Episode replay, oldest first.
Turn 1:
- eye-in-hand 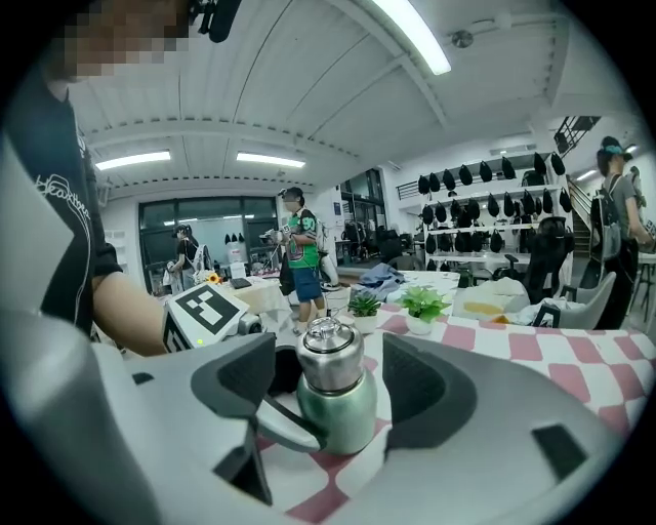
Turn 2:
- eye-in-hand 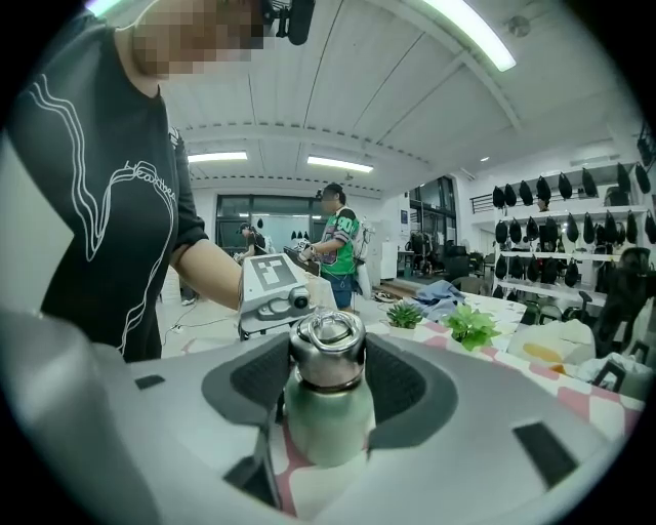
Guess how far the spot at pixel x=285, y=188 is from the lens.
373 centimeters
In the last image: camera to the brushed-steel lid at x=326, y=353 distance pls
9 centimeters
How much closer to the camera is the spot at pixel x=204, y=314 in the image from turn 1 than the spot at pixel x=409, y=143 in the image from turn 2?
192 centimeters
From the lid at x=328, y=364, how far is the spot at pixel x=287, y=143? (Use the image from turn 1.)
279 centimeters
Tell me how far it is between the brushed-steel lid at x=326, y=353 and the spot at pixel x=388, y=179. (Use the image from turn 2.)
425 centimeters
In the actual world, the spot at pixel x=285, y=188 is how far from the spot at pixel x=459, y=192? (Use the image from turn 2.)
602 centimeters
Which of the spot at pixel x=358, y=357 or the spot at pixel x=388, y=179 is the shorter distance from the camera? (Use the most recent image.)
the spot at pixel x=358, y=357
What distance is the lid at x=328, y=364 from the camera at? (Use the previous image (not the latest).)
9 centimeters
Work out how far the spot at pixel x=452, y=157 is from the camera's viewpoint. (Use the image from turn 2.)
205 centimeters
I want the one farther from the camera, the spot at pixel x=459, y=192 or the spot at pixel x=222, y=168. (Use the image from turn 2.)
the spot at pixel x=459, y=192
